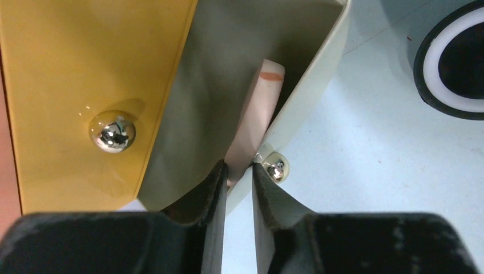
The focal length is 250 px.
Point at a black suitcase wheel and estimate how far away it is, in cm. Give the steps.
Position in the image: (456, 63)
Endpoints: (448, 15), (448, 114)
Span in pixels = 114 − 15 = 99 px
Real span ≈ 4.6 cm
Distance from the camera = focal length × real span ÷ span in pixels = 250 × 4.6 ÷ 99 = 11.6 cm
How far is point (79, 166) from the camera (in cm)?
14.0
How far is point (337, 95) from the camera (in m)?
0.19
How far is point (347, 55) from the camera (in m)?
0.18
